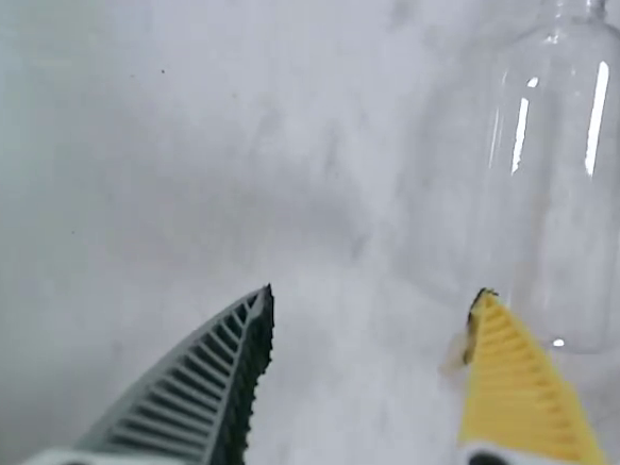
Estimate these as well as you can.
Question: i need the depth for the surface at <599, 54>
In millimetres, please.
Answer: 172

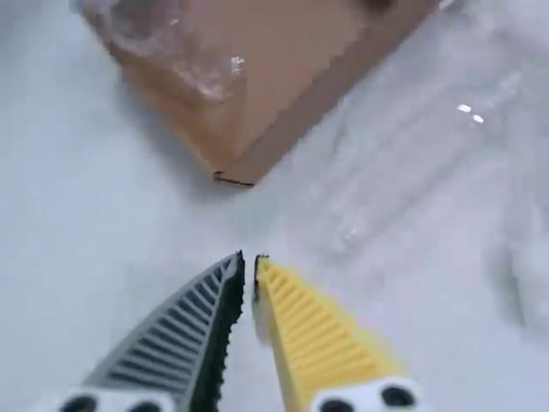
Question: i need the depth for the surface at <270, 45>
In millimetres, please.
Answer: 244

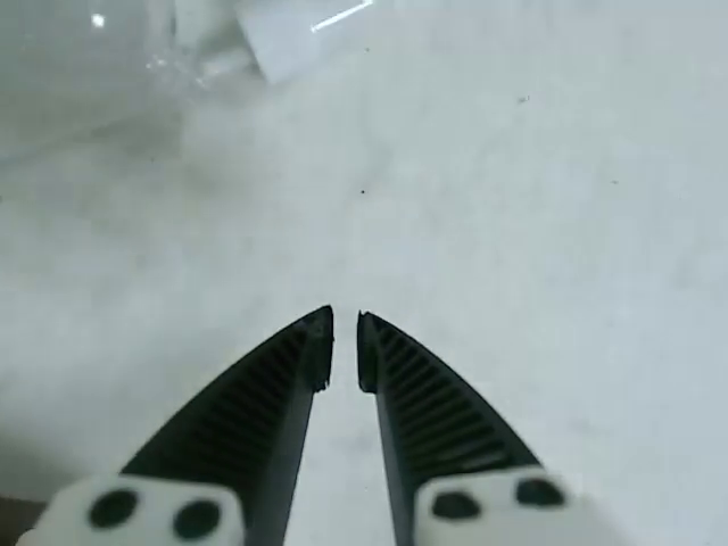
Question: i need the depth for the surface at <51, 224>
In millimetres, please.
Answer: 161

